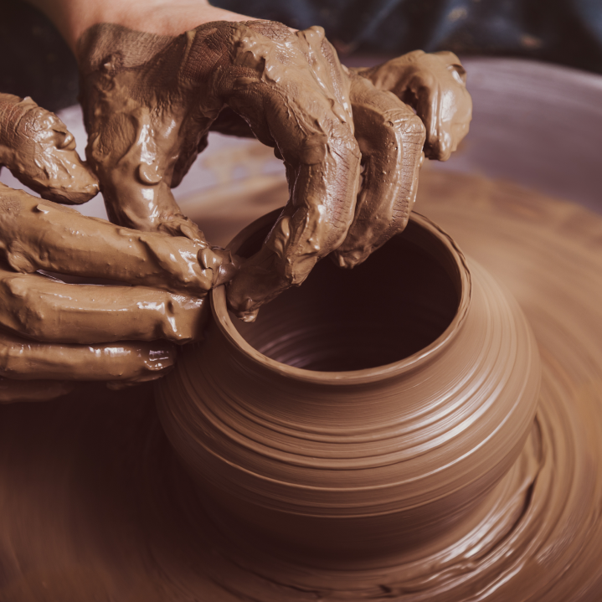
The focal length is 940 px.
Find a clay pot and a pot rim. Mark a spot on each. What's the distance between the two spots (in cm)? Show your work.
Clay pot: at (357, 405), depth ≈ 36.2 cm
Pot rim: at (346, 375), depth ≈ 35.1 cm
Gap in the image plane ≈ 1.3 cm
Depth gap = 36.2 - 35.1 = 1.1 cm
Straight-line distance = √(gap in the image plane² + depth gap²) = √(1.3² + 1.1²) = 1.7 cm
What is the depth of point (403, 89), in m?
0.449
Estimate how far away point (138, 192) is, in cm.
40.5
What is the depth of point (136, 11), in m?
0.455
